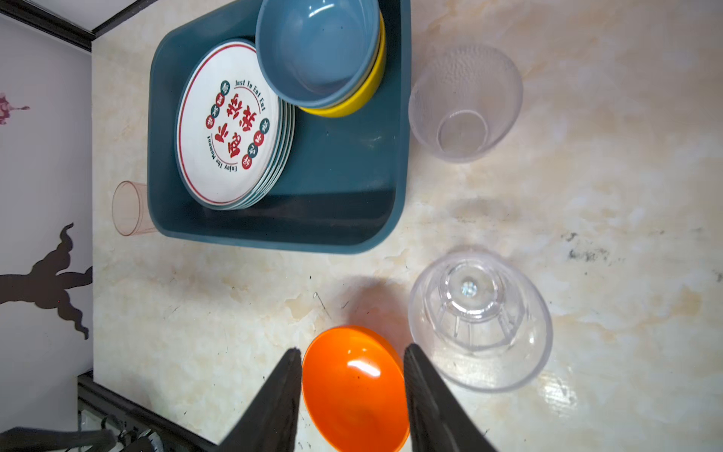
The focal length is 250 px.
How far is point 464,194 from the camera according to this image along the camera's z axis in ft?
0.81

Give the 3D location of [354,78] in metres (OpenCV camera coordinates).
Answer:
(0.002, -0.103, 0.206)

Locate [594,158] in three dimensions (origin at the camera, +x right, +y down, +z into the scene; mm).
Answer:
(199, -43, 207)

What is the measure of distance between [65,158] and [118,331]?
38.6 centimetres

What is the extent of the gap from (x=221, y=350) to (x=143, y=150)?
1.227 ft

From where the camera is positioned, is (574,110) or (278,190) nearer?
(574,110)

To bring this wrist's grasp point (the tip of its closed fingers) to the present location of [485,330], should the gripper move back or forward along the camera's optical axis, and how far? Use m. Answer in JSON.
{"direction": "forward", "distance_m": 0.138}

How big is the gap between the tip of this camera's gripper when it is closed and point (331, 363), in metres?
0.21

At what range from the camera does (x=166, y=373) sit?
44.6 centimetres

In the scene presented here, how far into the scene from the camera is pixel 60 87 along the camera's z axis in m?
0.56

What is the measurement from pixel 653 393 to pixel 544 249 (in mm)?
119

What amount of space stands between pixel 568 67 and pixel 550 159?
0.240 feet

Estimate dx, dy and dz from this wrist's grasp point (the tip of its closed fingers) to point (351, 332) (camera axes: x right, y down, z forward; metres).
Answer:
(0.001, 0.058, 0.156)

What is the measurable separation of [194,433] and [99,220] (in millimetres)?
451

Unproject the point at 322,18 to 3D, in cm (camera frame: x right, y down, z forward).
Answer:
(-2.8, -17.8, 24.7)

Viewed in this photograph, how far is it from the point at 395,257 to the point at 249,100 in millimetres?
257

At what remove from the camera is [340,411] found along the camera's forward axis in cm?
27.4

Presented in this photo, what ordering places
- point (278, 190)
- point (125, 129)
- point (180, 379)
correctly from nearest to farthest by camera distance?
1. point (278, 190)
2. point (180, 379)
3. point (125, 129)

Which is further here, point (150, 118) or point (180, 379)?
point (180, 379)

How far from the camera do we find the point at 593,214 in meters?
0.21

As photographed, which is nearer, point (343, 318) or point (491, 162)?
point (491, 162)

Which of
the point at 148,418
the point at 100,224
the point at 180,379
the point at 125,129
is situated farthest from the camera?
the point at 100,224

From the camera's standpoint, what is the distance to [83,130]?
1.953ft

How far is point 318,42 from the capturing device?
0.25 meters

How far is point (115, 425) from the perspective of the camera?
19.87 inches

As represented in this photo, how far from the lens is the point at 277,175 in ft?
0.99

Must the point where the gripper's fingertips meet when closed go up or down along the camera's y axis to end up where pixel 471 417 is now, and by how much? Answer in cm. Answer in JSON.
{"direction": "down", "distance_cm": 13.4}
